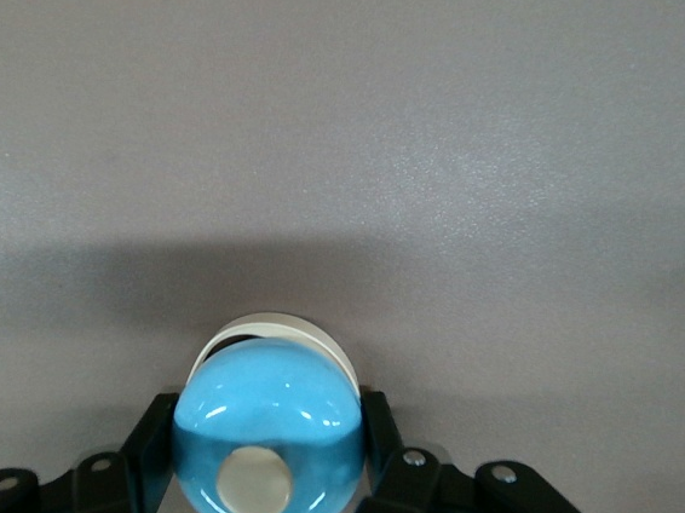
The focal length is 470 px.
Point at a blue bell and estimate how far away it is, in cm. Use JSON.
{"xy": [268, 453], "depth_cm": 11.4}
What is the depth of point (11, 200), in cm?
16.1
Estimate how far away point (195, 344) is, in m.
0.158
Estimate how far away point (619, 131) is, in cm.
14.9
